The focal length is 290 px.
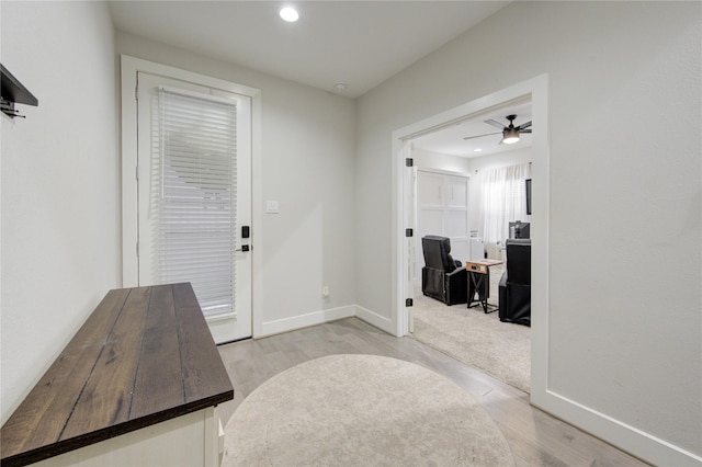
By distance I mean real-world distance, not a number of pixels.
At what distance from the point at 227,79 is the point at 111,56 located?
89 centimetres

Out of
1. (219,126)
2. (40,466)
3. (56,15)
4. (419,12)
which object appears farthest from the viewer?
(219,126)

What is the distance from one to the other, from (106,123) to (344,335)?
263 centimetres

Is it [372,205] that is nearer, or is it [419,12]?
[419,12]

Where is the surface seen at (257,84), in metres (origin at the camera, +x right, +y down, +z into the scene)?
(-0.94, -1.50, 2.94)

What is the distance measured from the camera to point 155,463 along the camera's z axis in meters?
0.66

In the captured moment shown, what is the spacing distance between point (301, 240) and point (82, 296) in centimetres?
209

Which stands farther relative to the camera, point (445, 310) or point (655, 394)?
point (445, 310)

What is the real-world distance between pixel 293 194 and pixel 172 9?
1736 millimetres

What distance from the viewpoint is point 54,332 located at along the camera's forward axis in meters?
0.92

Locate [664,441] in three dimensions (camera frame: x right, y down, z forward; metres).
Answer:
(1.51, 1.00, 1.41)

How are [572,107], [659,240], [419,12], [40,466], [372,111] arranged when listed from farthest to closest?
[372,111] > [419,12] > [572,107] > [659,240] > [40,466]

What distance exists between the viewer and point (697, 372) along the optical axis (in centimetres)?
133

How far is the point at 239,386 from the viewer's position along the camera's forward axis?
2117 mm

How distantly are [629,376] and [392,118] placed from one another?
107 inches

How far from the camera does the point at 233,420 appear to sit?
69.0 inches

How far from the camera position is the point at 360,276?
360 cm

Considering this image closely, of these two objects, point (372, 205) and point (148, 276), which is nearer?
point (148, 276)

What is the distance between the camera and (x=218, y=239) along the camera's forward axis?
274 centimetres

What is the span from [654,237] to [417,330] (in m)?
2.19

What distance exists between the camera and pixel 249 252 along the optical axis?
2.91 meters

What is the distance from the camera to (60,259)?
1.00m

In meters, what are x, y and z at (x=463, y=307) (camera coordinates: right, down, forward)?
(1.59, 1.04, 4.11)
